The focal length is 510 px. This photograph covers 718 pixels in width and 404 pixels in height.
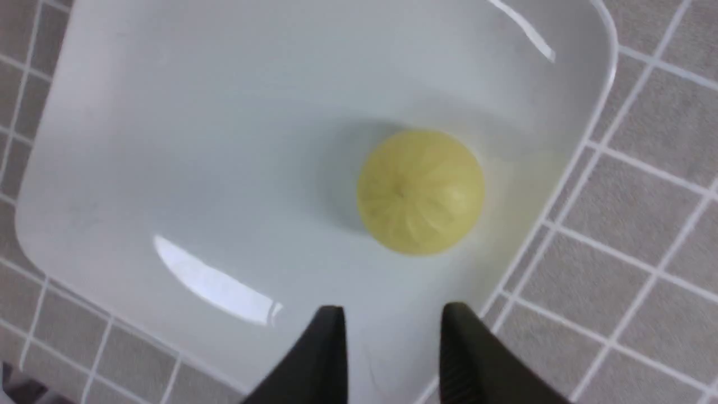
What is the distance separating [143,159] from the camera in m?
0.28

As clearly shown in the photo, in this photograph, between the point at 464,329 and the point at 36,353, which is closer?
the point at 464,329

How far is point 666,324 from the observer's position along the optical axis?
0.760 feet

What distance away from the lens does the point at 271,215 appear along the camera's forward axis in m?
0.27

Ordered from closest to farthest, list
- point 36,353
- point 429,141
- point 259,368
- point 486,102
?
1. point 429,141
2. point 486,102
3. point 259,368
4. point 36,353

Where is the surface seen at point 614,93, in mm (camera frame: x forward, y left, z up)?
(220, -105, 51)

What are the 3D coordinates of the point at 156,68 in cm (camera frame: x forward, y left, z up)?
(26.7, 11.1, 7.5)

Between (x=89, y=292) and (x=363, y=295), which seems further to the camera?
(x=89, y=292)

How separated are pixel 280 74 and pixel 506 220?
12.9cm

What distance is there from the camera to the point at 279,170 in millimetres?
260

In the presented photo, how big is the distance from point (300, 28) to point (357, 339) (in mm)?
158

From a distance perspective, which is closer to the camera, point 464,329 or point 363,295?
point 464,329

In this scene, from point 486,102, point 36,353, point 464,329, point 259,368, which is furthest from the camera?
point 36,353

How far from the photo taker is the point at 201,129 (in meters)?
0.27

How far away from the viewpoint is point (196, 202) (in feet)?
0.91

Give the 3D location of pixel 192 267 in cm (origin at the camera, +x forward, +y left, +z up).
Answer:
(28.5, 9.9, -3.2)

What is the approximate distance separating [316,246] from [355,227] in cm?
2.4

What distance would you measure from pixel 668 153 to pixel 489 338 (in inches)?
6.62

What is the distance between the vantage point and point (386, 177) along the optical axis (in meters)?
0.21

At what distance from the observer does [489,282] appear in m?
0.23

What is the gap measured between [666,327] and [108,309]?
0.28 m

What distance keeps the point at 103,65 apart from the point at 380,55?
15.0 cm

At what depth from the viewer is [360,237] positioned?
10.04 inches
